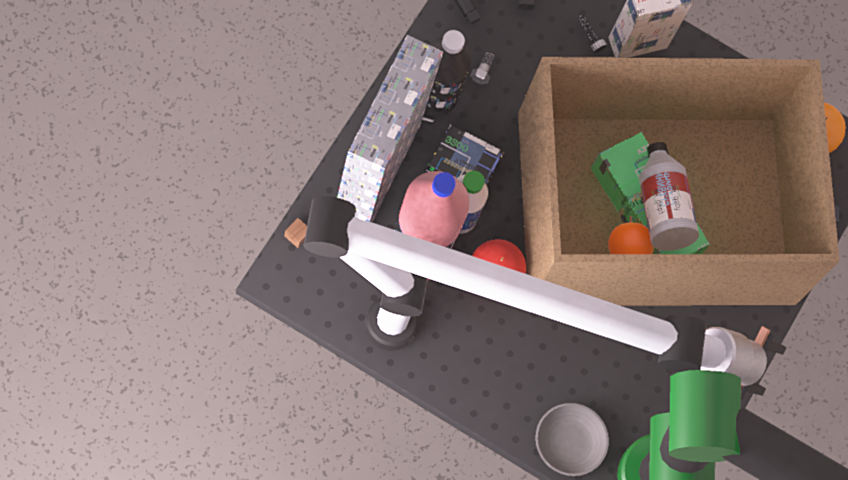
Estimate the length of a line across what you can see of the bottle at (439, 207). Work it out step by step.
Physical size ≈ 8.6 cm
Edges: (405, 196), (465, 216)
Size in the image = √((465 - 405)² + (216 - 196)²) = 63 px
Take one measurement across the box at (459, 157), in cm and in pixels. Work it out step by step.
Physical size ≈ 8.7 cm
Edges: (438, 147), (491, 174)
Size in the image = √((491 - 438)² + (174 - 147)²) = 59 px
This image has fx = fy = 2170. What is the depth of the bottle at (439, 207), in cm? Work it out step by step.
Distance = focal length × physical size / size in the image = 2170 × 8.6 / 63 = 296.2 cm
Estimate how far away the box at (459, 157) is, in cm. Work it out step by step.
Distance = focal length × physical size / size in the image = 2170 × 8.7 / 59 = 320.0 cm
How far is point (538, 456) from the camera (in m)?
3.097
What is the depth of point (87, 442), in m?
3.751
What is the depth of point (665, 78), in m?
3.113
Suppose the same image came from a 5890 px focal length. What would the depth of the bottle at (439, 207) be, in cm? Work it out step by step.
Distance = focal length × physical size / size in the image = 5890 × 8.6 / 63 = 804.0 cm
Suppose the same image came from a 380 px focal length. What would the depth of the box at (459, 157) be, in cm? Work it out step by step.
Distance = focal length × physical size / size in the image = 380 × 8.7 / 59 = 56.0 cm
